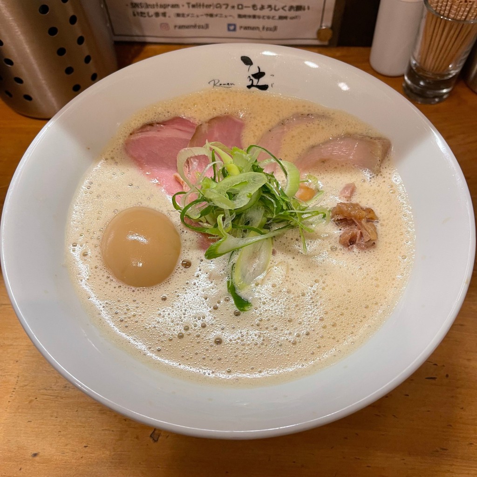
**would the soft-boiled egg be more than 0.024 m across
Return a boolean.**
true

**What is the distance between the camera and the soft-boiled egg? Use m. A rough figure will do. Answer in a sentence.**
The distance between the camera and the soft-boiled egg comes out to 0.33 m.

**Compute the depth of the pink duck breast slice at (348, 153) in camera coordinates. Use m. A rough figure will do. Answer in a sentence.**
Looking through the camera, the pink duck breast slice at (348, 153) is about 0.36 m away.

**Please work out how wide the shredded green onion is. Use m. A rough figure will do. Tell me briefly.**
The shredded green onion is approximately 0.07 m in width.

